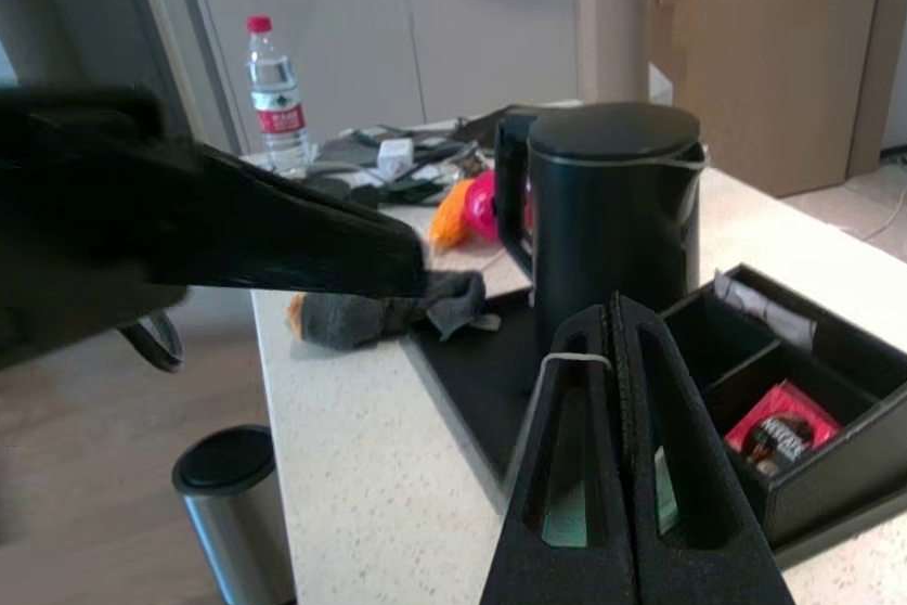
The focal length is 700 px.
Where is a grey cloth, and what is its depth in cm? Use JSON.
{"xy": [346, 321], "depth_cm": 60.6}
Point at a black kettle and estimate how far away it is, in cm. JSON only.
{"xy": [610, 162], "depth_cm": 43.8}
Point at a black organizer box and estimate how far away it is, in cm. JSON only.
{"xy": [860, 478], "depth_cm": 39.3}
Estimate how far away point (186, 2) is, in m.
1.842
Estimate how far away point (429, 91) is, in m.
2.047
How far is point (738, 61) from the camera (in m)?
2.577
